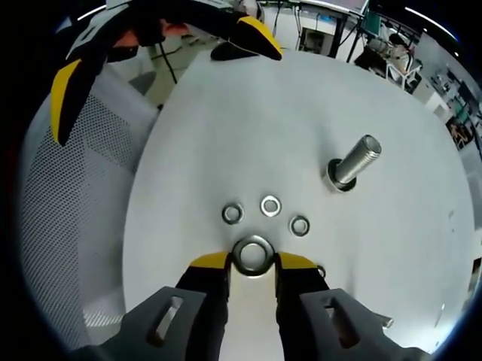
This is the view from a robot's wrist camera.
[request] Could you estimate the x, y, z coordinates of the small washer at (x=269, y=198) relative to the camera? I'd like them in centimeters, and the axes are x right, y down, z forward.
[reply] [2.0, 1.4, 14.3]
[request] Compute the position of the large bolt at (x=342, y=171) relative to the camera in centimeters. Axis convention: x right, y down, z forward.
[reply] [8.3, -1.1, 12.3]
